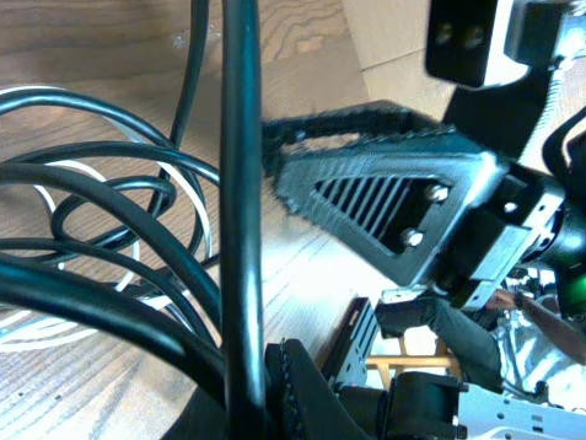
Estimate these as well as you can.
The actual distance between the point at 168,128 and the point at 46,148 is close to 12.1 centimetres.
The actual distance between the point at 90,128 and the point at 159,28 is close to 13.6 centimetres.
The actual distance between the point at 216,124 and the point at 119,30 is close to 12.8 centimetres.
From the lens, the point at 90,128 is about 28.7 centimetres away.
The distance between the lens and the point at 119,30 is 32.3 centimetres.
